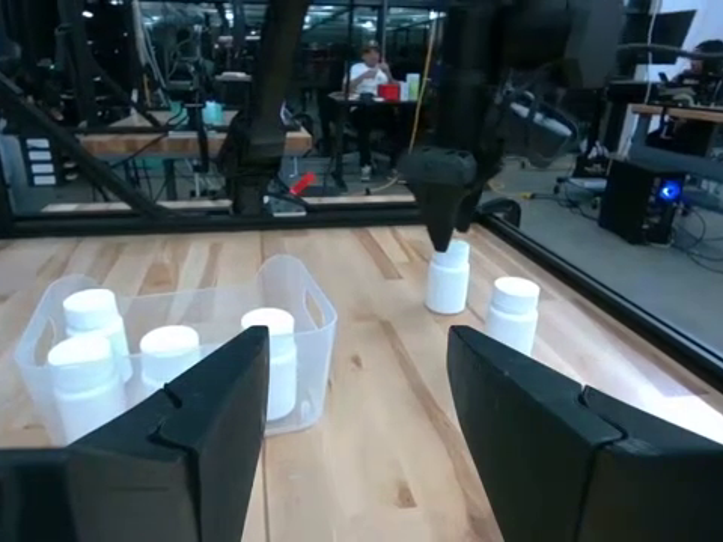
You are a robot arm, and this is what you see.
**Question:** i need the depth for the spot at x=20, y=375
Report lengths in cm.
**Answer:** 37.7 cm

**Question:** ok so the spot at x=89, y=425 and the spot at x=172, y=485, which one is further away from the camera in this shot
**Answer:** the spot at x=89, y=425

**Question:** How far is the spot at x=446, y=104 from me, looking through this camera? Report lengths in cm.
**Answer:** 41.5 cm

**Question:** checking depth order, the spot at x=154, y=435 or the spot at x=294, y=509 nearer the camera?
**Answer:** the spot at x=154, y=435

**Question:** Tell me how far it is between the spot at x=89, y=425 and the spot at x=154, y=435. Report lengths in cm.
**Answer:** 26.9 cm

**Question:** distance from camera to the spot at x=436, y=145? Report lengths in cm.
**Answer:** 43.1 cm

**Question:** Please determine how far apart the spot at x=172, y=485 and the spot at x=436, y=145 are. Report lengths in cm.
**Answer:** 41.2 cm

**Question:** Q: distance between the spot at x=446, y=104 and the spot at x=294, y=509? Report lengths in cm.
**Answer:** 32.7 cm

